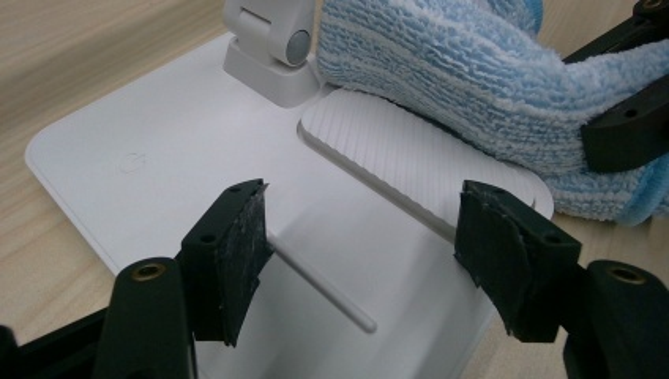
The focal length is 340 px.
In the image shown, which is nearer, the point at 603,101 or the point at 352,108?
the point at 603,101

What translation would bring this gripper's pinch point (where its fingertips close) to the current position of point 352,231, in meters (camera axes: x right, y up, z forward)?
(-0.004, -0.006, 0.001)

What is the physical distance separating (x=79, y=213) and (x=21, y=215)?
0.035 meters

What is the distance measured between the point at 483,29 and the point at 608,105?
0.145ft

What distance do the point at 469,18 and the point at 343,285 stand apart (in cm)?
9.2

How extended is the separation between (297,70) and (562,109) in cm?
9.5

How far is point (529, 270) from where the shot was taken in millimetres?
64

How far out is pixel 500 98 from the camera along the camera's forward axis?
0.108m

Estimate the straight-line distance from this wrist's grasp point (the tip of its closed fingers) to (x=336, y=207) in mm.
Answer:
10

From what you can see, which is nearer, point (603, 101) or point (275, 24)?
point (603, 101)

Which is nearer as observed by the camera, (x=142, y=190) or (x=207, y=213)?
(x=207, y=213)

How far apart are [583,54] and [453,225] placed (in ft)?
0.300

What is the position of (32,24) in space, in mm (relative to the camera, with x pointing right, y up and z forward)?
(-183, 101, 207)

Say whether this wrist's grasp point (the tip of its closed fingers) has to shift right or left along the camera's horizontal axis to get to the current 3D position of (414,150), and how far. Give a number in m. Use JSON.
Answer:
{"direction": "right", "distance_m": 0.020}

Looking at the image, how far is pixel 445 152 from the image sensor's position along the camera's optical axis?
0.127 m

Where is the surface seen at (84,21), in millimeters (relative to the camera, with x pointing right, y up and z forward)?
(-156, 105, 212)

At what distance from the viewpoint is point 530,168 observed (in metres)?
0.115

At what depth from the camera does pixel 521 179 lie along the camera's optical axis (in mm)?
114

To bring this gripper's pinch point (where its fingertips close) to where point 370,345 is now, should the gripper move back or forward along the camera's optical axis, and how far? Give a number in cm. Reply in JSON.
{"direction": "back", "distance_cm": 2.7}

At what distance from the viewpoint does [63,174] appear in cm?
12.2

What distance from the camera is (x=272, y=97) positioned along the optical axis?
145mm

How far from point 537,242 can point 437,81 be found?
0.072 m

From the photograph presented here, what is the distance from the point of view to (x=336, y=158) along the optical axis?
12.8 centimetres

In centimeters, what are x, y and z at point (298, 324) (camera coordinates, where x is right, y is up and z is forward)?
(-0.9, -3.3, 8.3)

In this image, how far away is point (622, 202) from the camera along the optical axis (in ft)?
0.399

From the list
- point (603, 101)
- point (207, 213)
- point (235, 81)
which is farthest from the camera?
point (235, 81)

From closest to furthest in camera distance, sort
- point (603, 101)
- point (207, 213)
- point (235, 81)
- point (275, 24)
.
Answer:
point (207, 213), point (603, 101), point (275, 24), point (235, 81)
